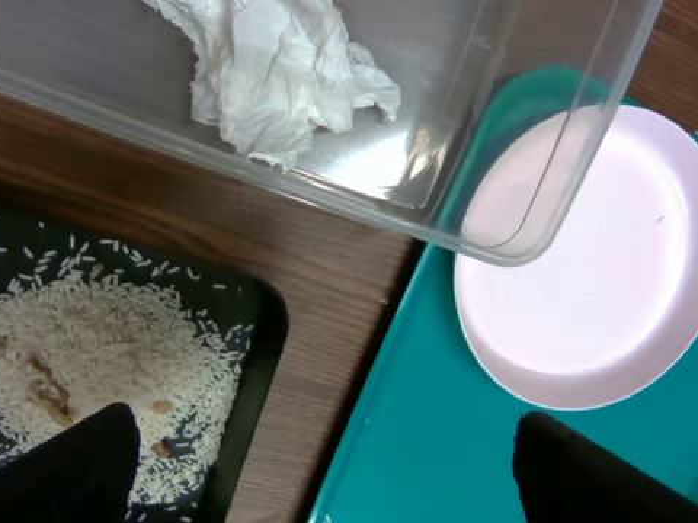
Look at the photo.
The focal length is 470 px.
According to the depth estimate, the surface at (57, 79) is 22.2 centimeters from the camera.
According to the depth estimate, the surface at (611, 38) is 17.9 centimeters from the camera.
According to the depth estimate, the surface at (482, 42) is 26.7 centimeters from the camera.
